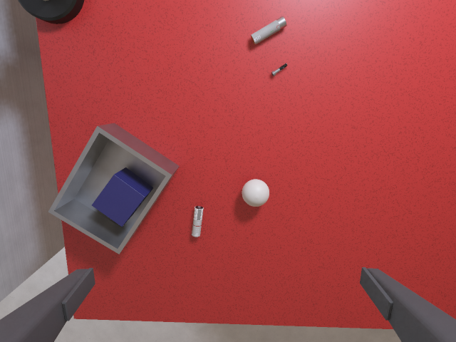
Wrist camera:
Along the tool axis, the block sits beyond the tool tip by 286mm.
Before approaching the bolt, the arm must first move 75mm to the right and 108mm up.
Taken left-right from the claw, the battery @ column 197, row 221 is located 49mm to the left.
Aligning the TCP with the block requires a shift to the left.
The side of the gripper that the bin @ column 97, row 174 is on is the left.
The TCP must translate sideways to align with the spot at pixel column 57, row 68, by 254mm to the left.
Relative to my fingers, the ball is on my right.
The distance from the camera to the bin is 449mm.
